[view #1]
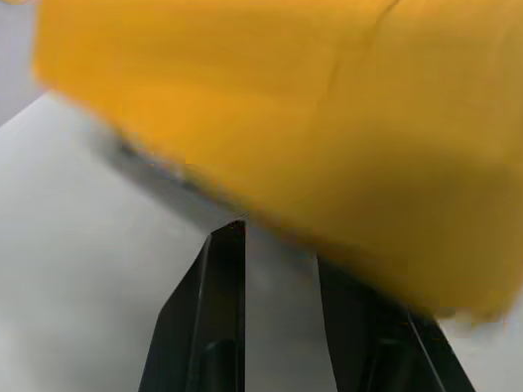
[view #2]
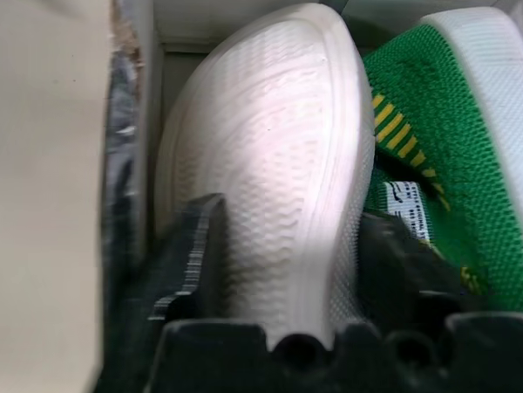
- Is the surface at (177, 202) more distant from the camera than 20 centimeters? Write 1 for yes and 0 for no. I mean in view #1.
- 0
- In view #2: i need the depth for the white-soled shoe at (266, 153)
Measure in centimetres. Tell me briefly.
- Depth: 9.7 centimeters.
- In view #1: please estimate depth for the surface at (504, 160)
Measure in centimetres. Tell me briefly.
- 6.8 centimeters, roughly.
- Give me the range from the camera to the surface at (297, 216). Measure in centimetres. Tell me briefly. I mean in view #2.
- 8.7 centimeters.
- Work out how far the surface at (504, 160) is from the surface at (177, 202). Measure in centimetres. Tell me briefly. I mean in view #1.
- Close to 10.0 centimeters.
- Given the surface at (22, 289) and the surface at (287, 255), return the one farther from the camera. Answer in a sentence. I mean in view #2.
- The surface at (22, 289) is the farther one.
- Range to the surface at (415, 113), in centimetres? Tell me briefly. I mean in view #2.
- About 11.0 centimeters.
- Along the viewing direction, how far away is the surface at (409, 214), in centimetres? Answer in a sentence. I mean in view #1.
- Its depth is about 7.4 centimeters.
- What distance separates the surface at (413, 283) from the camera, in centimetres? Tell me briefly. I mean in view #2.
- Estimated at 6.6 centimeters.
